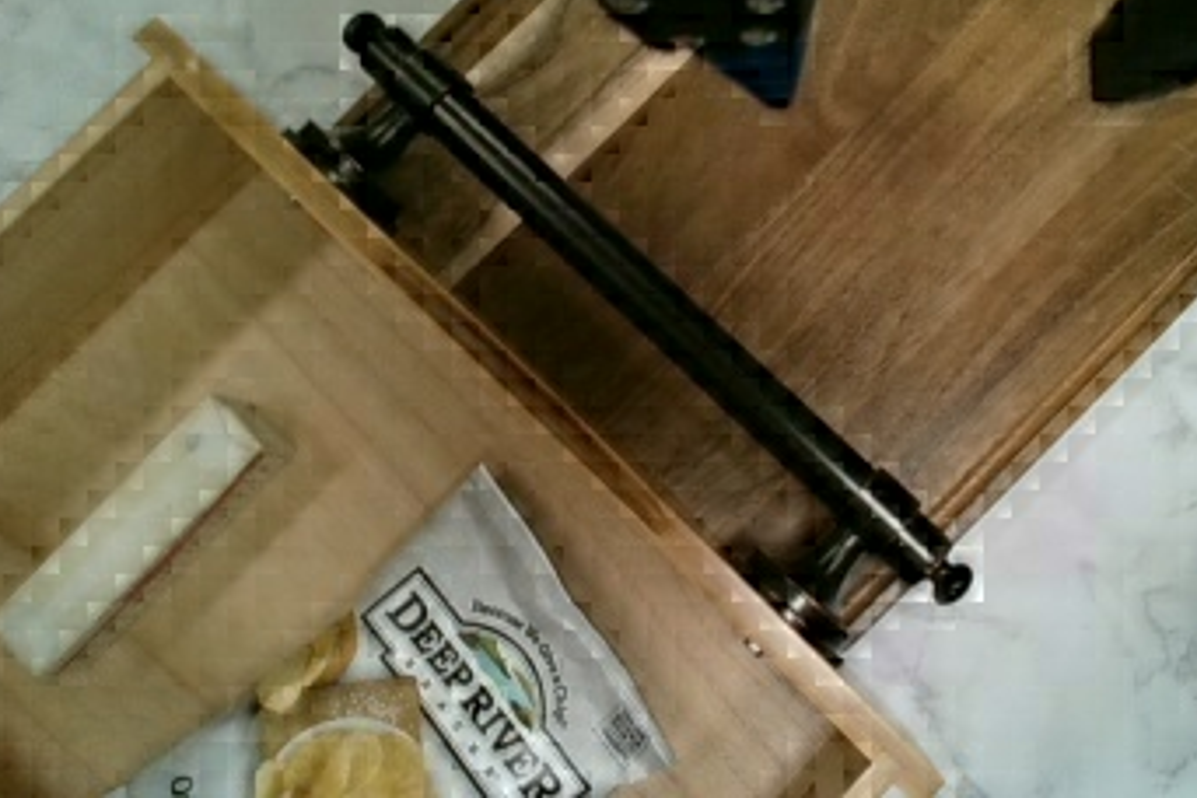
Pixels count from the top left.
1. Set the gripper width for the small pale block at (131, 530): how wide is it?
0.029 m
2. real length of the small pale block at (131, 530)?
0.114 m
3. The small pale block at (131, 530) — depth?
0.399 m
